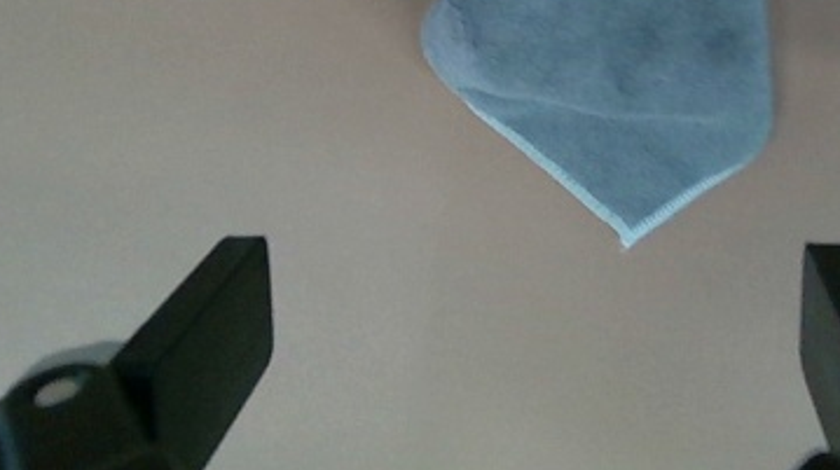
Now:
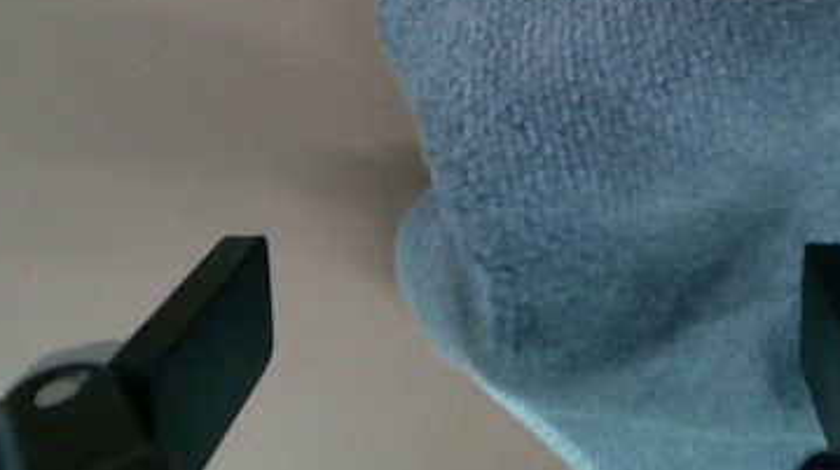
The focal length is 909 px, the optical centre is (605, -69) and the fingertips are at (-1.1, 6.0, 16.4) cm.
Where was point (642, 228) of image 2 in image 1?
out of view
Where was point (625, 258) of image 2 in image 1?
[522, 7]
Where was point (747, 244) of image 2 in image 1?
[585, 6]
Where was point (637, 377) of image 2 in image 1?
[538, 70]
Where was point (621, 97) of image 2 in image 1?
out of view
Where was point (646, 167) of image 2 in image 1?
out of view
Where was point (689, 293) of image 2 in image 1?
[558, 29]
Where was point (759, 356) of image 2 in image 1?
[606, 67]
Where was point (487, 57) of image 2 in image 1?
out of view
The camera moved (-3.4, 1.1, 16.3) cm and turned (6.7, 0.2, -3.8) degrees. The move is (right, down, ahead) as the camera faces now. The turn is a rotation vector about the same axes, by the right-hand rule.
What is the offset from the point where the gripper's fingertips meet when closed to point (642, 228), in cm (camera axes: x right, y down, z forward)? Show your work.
Match in image 1: out of view, so can't triangulate
Estimated depth ≈ 15.4 cm
Right of the camera = (x - centre x) × depth / focal length = (642 - 605) × 15.4 / 909 = 0.6 cm
Down from the camera = (y - centre y) × depth / focal length = (228 - (-69)) × 15.4 / 909 = 5.0 cm
Offset = (right, down, depth) - fingertips = (0.6, 5.0, 15.4) - (-1.1, 6.0, 16.4) = (1.7, -1.0, -1.0) cm
Would closing now pinch that exact spot? yes
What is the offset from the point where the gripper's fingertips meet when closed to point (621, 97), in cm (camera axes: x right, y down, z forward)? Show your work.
Match in image 1: out of view, so can't triangulate
Estimated depth ≈ 15.3 cm
Right of the camera = (x - centre x) × depth / focal length = (621 - 605) × 15.3 / 909 = 0.3 cm
Down from the camera = (y - centre y) × depth / focal length = (97 - (-69)) × 15.3 / 909 = 2.8 cm
Offset = (right, down, depth) - fingertips = (0.3, 2.8, 15.3) - (-1.1, 6.0, 16.4) = (1.4, -3.2, -1.1) cm
Would closing now pinch that exact spot? no
